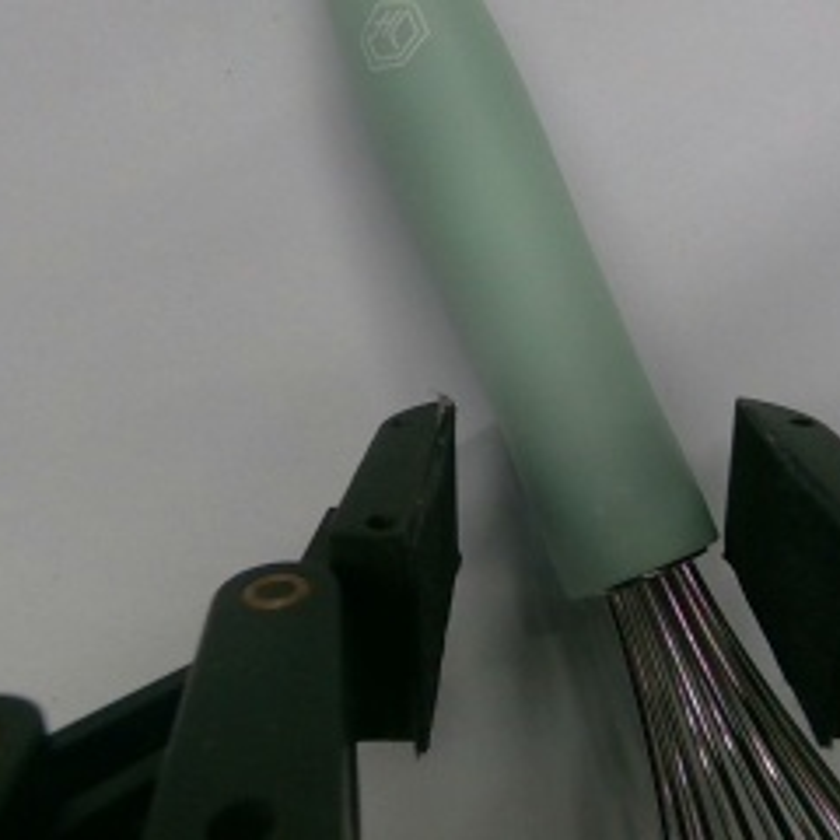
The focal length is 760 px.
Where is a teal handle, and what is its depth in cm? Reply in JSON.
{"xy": [624, 519], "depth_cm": 9.6}
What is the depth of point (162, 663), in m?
0.117
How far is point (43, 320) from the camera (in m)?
0.124
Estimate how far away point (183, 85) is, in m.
0.130
